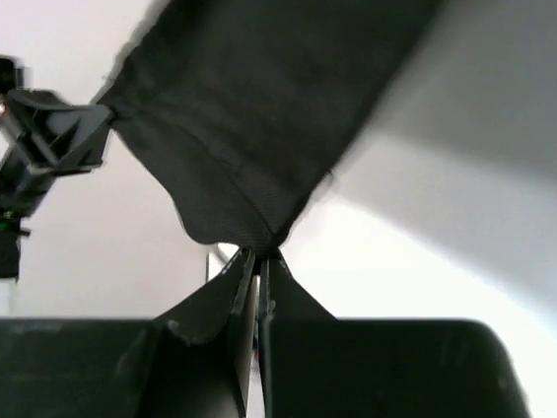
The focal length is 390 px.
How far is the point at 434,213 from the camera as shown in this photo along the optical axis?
0.390 metres

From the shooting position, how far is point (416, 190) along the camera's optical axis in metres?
0.407

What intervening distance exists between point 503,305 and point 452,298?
0.052 metres

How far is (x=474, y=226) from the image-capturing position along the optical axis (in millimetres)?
352

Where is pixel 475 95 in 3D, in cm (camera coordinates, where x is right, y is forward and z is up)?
(17.4, 34.0, 10.1)

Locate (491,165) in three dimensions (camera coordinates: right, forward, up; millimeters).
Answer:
(184, 333, 38)

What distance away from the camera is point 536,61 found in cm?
29.4

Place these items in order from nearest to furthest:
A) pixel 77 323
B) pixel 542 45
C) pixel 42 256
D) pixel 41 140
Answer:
pixel 77 323
pixel 542 45
pixel 41 140
pixel 42 256

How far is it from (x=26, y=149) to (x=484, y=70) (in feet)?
1.511

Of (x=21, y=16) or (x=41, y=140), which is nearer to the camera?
(x=41, y=140)

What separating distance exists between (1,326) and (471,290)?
0.392 meters

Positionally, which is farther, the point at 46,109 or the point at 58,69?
the point at 58,69

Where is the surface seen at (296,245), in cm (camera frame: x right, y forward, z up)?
(2.9, 63.3, -6.1)

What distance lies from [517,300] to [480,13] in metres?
0.246

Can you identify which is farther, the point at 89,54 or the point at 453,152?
the point at 89,54

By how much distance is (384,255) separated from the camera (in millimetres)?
457

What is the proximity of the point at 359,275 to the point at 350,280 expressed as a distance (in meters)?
0.020

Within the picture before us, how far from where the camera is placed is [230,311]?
8.4cm

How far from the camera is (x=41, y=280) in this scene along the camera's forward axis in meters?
0.859

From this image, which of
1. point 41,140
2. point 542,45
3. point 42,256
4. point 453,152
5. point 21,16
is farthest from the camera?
point 42,256

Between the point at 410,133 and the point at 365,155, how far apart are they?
0.241 feet

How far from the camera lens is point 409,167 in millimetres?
412

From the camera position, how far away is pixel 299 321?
1.37 inches
